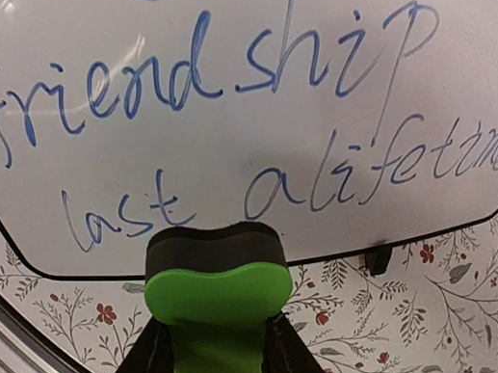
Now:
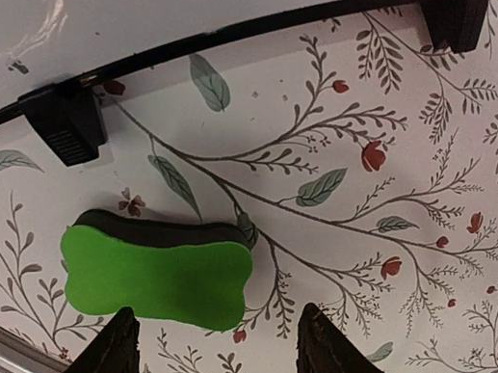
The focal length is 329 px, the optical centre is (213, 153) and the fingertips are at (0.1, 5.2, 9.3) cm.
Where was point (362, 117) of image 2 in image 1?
[319, 299]
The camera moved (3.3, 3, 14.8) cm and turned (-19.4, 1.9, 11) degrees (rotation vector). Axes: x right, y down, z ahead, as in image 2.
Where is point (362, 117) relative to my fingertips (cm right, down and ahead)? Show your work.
Match in image 1: (319, 299)
Lens distortion: too large to triangulate
Depth by eye ≈ 12.2 cm
Right of the camera ≈ 6.0 cm
Down from the camera ≈ -1.5 cm
From the fingertips = (right, down, depth) - fingertips = (6.0, -1.5, 12.2) - (0.1, 5.2, 9.3) = (5.9, -6.7, 2.9) cm
Would the fingertips close on that exact spot? no
